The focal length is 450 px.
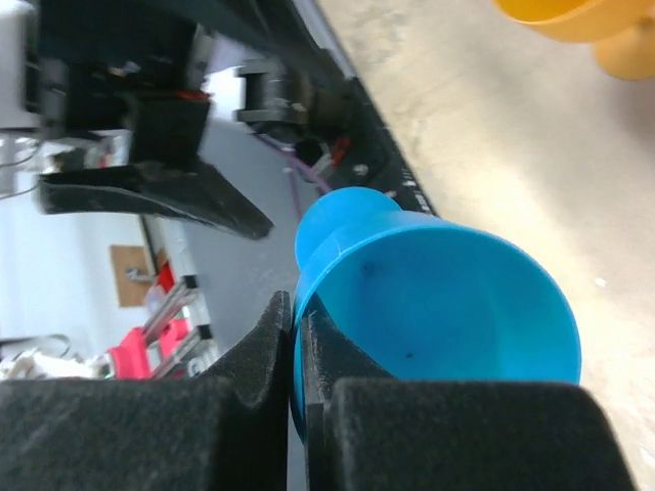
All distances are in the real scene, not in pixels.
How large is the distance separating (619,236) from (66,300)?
2.642 metres

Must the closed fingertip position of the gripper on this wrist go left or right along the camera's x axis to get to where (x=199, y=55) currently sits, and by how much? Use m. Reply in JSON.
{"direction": "left", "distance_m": 0.059}

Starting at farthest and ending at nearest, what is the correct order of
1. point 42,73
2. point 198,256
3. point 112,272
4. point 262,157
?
point 112,272, point 198,256, point 262,157, point 42,73

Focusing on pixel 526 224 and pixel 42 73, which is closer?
pixel 42 73

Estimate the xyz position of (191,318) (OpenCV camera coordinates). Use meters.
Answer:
(-0.267, 0.144, 0.857)

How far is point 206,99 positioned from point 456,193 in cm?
29.4

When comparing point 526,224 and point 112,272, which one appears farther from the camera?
point 112,272

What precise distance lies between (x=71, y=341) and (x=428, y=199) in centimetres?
237.8

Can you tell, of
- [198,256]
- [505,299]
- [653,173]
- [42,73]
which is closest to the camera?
[505,299]

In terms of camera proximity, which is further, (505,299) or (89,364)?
(89,364)

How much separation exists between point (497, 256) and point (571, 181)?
11.91 inches

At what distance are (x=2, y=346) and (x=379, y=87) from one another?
2378 millimetres

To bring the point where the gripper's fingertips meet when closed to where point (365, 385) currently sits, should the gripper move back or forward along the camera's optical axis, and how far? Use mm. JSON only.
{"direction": "back", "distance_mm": 116}

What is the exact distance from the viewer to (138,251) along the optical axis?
2.821 m

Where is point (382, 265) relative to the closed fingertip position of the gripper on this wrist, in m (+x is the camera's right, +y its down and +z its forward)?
(0.030, -0.011, 0.010)

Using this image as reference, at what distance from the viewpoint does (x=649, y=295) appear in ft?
1.147

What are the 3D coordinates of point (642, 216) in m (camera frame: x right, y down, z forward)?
(0.241, -0.022, 0.353)

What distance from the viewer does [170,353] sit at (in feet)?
2.932

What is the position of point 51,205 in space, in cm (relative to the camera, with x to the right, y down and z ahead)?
(-14.3, -2.1, 22.1)

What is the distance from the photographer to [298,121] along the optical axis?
0.476 metres

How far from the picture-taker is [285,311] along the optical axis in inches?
4.73

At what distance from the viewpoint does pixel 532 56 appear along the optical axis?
1.352ft

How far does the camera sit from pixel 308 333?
10.2 centimetres

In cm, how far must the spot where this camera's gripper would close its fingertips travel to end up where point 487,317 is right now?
6.4

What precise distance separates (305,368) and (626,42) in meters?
0.405

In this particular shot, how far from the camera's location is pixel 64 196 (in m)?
0.223

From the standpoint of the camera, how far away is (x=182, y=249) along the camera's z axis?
92.4 centimetres
